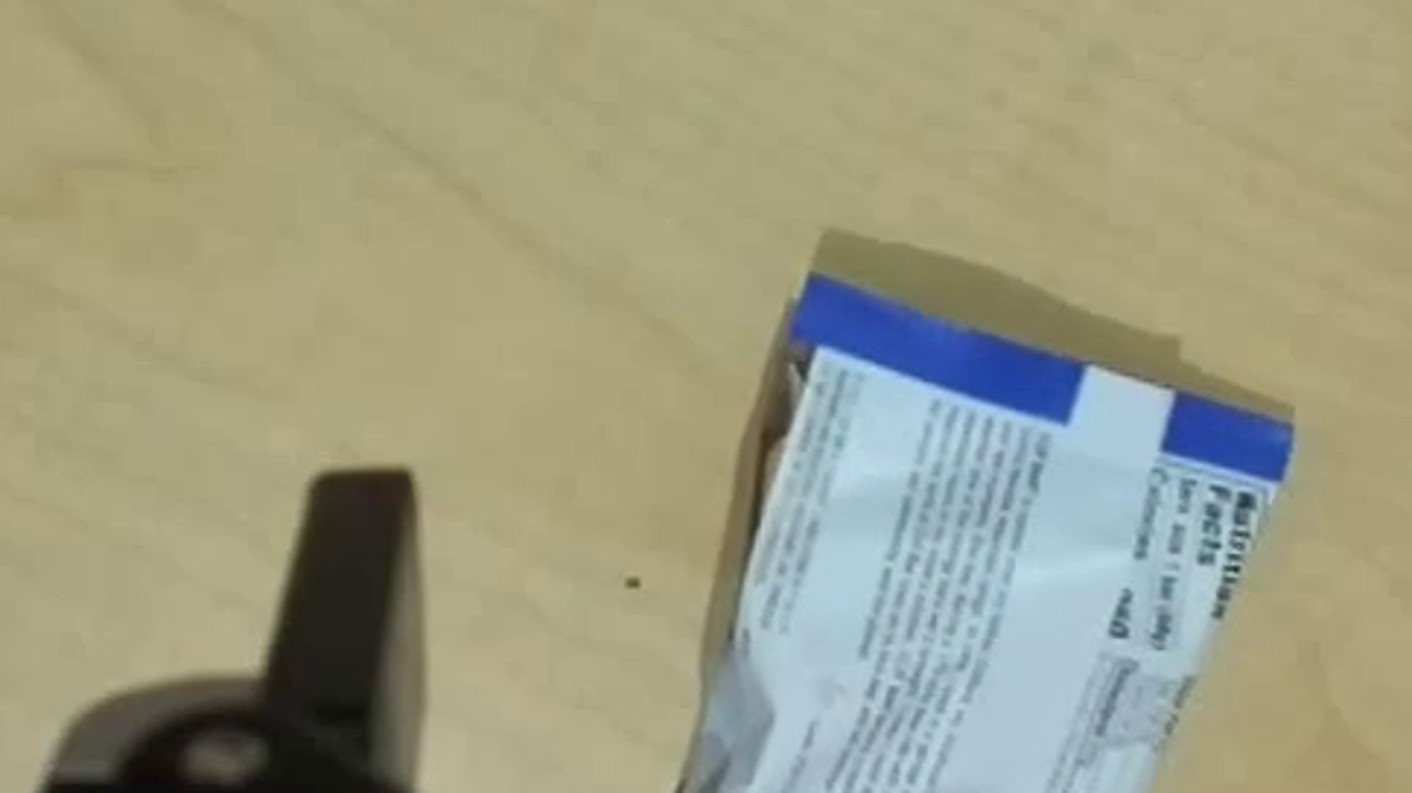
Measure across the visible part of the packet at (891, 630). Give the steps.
Real size ≈ 6.8 cm
Endpoints: (727, 562), (1166, 745)
Apparent size = √((1166 - 727)² + (745 - 562)²) = 476 px
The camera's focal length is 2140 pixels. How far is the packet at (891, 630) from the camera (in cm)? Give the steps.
Depth = focal length · real size / apparent size = 2140 · 6.8 / 476 = 30.6 cm
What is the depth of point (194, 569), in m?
0.316
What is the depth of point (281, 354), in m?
0.312
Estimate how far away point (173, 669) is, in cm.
31.8
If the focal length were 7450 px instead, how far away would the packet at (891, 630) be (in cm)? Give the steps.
Depth = focal length · real size / apparent size = 7450 · 6.8 / 476 = 106.4 cm
